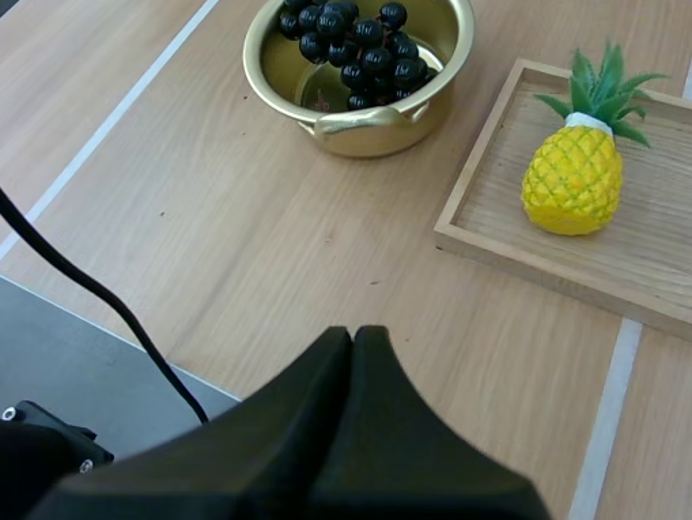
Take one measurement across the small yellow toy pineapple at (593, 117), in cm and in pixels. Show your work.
Physical span: about 12.6 cm
Edges: (562, 233), (613, 46)
Span in pixels = sqrt((613 - 562)^2 + (233 - 46)^2) = 194 px
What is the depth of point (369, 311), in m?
0.35
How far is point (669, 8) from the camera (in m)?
0.45
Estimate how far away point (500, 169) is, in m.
0.38
